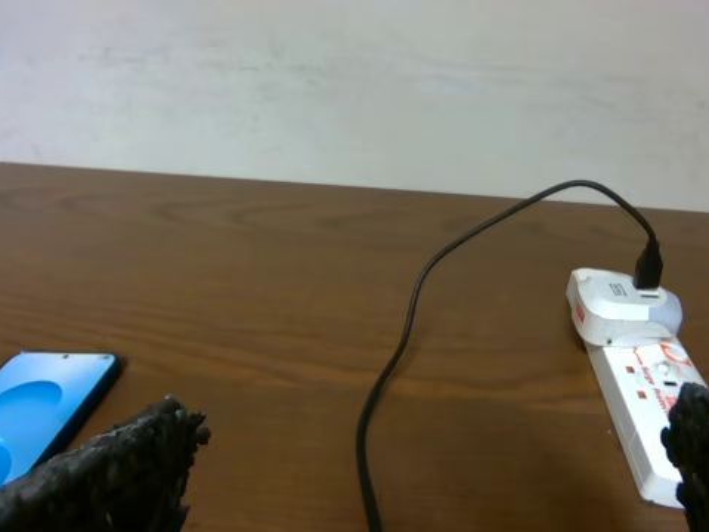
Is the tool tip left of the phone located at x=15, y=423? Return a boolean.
False

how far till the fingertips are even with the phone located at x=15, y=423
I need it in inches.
5.6 inches.

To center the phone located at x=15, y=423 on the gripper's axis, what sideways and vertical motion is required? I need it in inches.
9.3 inches left, 5.1 inches down.

